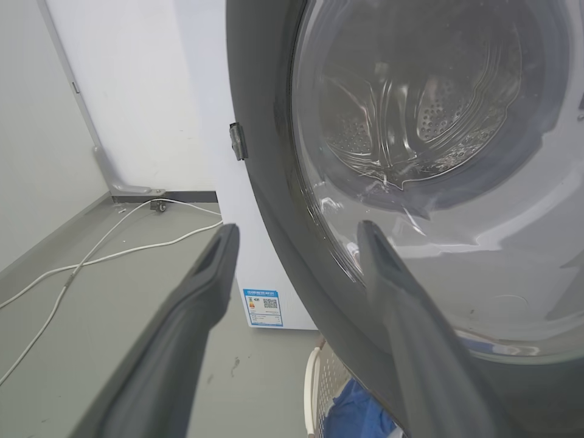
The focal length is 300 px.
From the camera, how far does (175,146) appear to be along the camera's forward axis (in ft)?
3.549

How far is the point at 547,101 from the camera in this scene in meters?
0.343

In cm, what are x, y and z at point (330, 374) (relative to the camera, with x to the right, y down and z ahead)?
(6.2, 25.3, 48.4)

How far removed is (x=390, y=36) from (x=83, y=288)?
3.160 feet

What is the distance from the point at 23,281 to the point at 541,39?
1.289 m

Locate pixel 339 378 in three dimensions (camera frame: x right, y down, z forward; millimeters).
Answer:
(79, 267, 498)

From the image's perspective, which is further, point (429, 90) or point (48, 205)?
point (48, 205)

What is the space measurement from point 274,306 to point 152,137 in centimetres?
81.1

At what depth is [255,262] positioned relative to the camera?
0.536 metres

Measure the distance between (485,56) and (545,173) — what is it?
7.07 inches

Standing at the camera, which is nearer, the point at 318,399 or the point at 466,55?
the point at 466,55

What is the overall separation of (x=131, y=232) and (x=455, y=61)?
108.8 centimetres

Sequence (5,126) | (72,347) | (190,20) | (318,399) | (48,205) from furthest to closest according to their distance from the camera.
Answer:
(48,205)
(5,126)
(72,347)
(318,399)
(190,20)

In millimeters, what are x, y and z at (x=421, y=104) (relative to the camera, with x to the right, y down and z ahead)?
(178, -158, 395)

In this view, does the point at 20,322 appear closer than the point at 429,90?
No

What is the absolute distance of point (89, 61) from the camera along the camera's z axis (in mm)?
959

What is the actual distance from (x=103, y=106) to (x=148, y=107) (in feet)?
0.566

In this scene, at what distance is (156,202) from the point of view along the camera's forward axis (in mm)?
1181

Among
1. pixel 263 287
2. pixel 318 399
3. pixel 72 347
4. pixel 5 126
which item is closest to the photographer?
pixel 318 399

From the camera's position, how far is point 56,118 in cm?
96.0

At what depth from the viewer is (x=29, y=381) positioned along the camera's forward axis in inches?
24.82

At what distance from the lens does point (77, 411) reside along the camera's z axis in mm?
557

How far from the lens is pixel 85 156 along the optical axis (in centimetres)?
108.0
